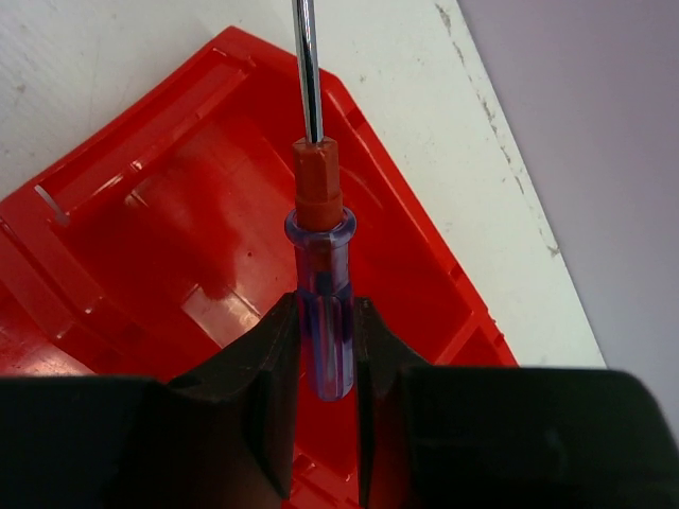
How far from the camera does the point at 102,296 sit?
0.128 m

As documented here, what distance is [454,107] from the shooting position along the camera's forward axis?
29.1cm

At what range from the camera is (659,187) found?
285 mm

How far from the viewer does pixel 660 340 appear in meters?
0.396

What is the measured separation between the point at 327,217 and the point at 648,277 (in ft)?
1.156

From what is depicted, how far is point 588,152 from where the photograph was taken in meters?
0.301

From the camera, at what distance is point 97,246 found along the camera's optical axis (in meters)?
0.185

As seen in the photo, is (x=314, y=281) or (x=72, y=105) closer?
(x=314, y=281)

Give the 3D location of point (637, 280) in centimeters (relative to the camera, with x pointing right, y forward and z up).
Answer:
(25.8, 35.9, -1.8)

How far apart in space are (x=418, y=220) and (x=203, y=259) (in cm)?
11.0

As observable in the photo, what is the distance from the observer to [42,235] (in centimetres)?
13.6

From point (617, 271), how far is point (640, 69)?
0.190 m

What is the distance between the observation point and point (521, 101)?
0.306 meters

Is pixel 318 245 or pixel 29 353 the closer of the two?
pixel 318 245

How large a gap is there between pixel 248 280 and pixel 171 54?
11.6 centimetres

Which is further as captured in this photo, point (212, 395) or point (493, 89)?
point (493, 89)

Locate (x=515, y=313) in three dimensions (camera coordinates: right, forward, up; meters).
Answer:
(0.155, 0.370, -0.048)
